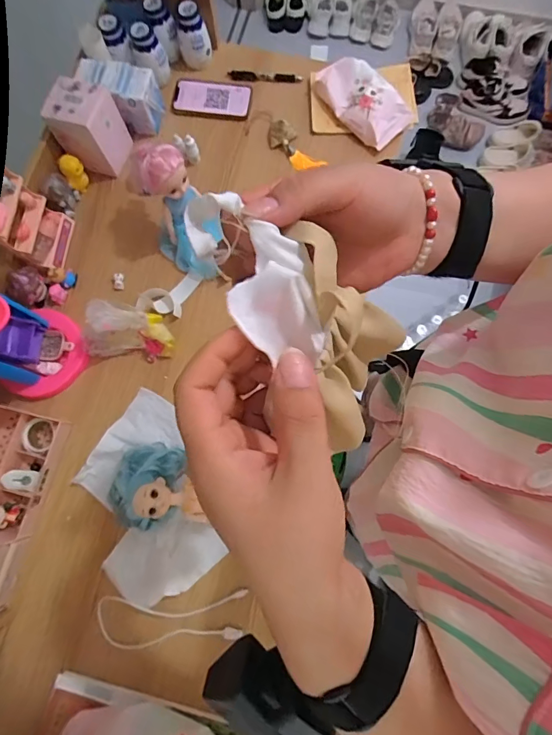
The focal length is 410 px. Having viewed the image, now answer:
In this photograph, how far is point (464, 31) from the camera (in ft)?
5.47

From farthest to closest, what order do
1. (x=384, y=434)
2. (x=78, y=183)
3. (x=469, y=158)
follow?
(x=469, y=158) → (x=78, y=183) → (x=384, y=434)

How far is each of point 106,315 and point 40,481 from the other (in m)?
0.28

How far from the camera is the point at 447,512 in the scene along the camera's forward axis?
9.52 inches

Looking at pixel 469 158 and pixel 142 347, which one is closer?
pixel 142 347

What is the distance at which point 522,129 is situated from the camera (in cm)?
158.4

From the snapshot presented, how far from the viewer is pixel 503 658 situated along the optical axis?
0.626 ft

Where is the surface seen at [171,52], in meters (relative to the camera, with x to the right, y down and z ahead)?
(-0.206, -0.619, 0.805)

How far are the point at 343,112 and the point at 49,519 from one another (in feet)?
2.83

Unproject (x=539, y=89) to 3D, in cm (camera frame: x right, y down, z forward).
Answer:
(105.9, -112.0, 164.7)

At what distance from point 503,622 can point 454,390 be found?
14.4cm

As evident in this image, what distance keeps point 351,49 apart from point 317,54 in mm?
156

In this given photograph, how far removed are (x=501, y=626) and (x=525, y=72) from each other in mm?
2177

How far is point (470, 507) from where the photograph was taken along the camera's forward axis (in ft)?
0.79

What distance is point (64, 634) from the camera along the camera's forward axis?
2.014 feet

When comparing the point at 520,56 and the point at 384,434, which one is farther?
the point at 520,56

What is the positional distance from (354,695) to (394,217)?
9.71 inches

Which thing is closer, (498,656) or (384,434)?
(498,656)

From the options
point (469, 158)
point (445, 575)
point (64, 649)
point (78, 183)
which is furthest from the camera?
point (469, 158)

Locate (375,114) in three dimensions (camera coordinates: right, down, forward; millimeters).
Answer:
(181, -462, 745)

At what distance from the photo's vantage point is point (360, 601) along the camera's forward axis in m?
0.20

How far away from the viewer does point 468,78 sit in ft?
5.49

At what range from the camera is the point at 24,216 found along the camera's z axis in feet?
2.15
